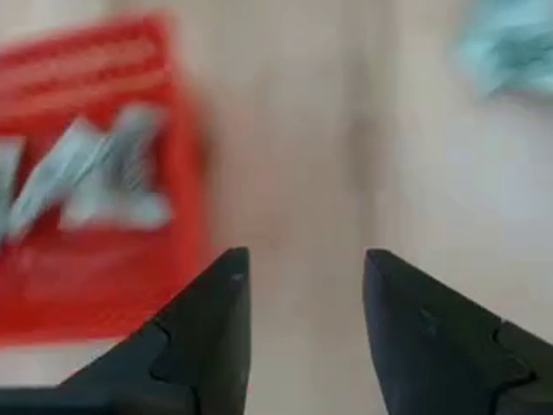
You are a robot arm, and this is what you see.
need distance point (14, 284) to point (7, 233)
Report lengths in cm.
2.4 centimetres.
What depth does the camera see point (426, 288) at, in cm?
8.9 centimetres.
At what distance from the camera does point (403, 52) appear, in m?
0.229 metres.
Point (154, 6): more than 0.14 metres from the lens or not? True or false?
True.
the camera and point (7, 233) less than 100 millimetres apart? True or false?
False.
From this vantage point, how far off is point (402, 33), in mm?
230 millimetres.
